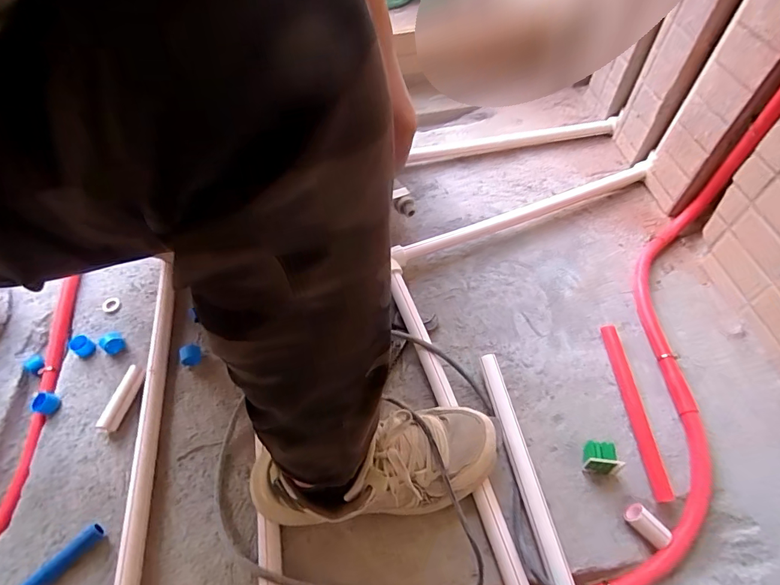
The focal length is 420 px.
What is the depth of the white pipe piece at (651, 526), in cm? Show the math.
Endpoints: (627, 507), (668, 545)
Physical size ≈ 6.4 cm
Apparent size = √((668 - 627)² + (545 - 507)²) = 56 px
Depth = focal length · physical size / apparent size = 420 · 6.4 / 56 = 48.0 cm
